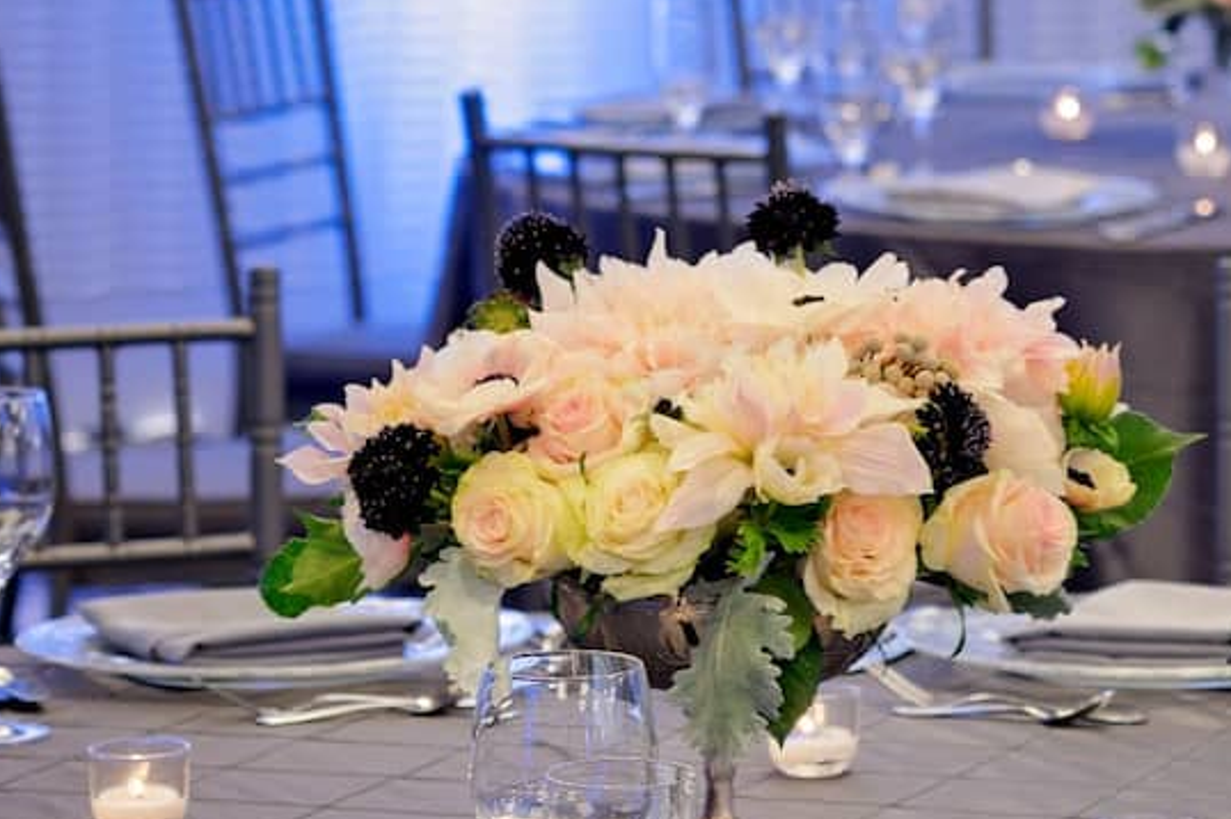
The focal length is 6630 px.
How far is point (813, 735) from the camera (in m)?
3.791
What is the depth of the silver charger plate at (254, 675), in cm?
398.1
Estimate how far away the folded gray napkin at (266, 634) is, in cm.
401.7
